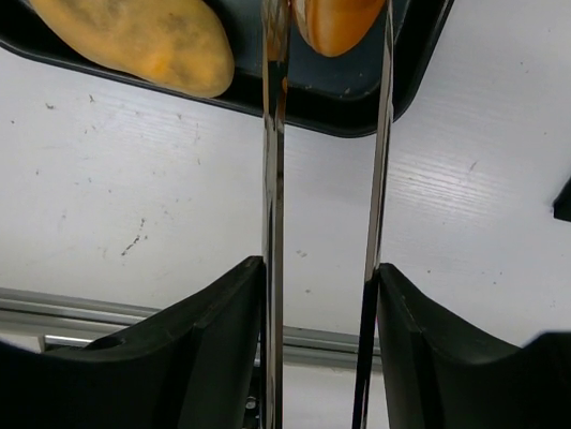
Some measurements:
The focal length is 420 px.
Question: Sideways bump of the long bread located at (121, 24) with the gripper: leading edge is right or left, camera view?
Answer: left

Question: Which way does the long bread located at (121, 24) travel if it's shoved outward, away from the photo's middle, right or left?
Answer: left

